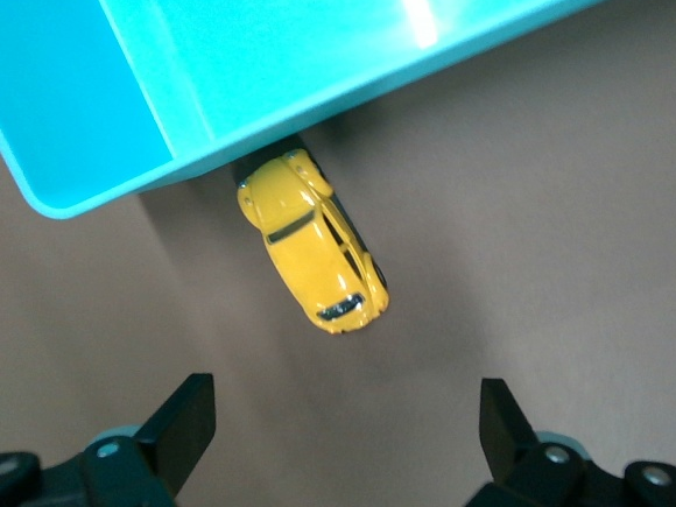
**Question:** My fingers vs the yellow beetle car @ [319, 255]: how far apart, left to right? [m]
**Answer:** 0.019 m to the left

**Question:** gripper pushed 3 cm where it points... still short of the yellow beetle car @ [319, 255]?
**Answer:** Yep

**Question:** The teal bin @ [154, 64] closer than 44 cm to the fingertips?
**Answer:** Yep

